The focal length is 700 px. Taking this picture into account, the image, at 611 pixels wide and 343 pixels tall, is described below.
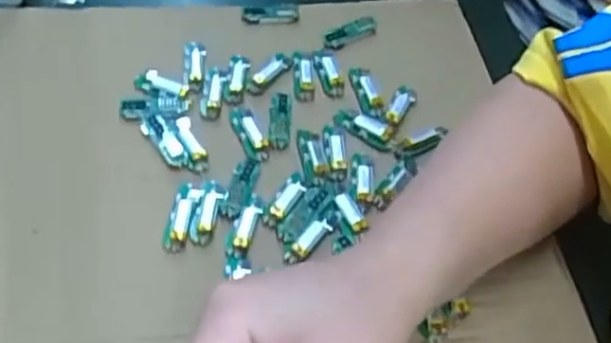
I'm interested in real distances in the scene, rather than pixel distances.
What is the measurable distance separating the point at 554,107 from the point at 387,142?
0.110 meters

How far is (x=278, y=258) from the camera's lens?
0.407 meters

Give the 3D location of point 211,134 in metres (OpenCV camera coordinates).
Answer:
(-0.061, -0.024, 0.448)

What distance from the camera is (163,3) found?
52.7 centimetres

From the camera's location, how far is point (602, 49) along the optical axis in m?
0.345

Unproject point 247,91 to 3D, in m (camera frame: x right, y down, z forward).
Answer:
(-0.039, -0.054, 0.469)

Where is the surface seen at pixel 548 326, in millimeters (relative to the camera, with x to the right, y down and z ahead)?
(133, 85, 406)

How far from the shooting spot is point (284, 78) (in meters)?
0.481

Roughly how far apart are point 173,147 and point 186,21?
4.71 inches

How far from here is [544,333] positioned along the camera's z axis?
403 mm

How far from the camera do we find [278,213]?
41.6 centimetres

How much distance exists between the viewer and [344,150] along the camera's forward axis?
45.5 cm

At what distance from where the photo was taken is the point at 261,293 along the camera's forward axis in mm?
268

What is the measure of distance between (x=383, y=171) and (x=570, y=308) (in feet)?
0.430

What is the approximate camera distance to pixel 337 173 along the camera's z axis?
1.441ft
